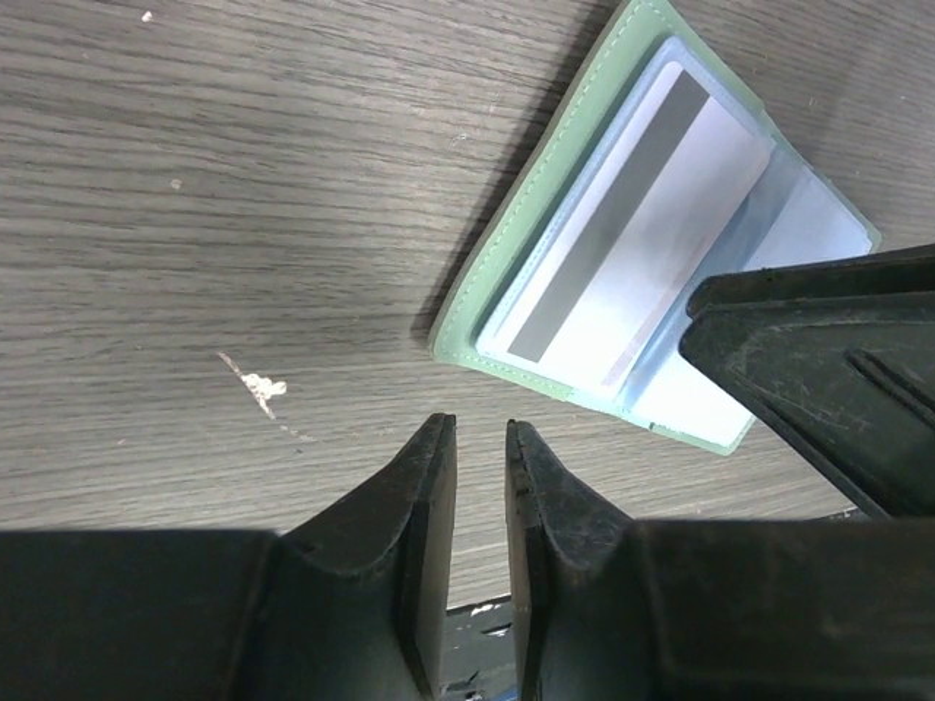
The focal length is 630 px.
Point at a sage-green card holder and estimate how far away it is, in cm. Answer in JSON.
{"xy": [666, 196], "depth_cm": 17.5}
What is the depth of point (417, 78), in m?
0.14
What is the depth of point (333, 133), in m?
0.14
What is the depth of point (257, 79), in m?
0.12
